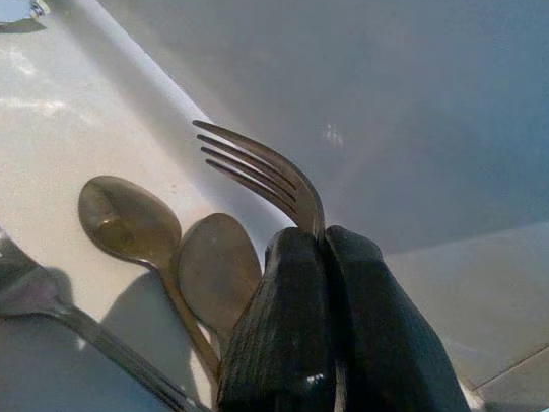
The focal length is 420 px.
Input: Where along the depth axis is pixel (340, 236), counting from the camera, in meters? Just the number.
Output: 0.093
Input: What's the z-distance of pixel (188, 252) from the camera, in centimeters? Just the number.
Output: 20.3
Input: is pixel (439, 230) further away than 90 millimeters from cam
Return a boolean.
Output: True
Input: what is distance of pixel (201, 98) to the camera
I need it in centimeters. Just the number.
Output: 23.8
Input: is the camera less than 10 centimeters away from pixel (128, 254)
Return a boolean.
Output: False
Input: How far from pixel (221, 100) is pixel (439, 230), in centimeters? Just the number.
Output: 13.4
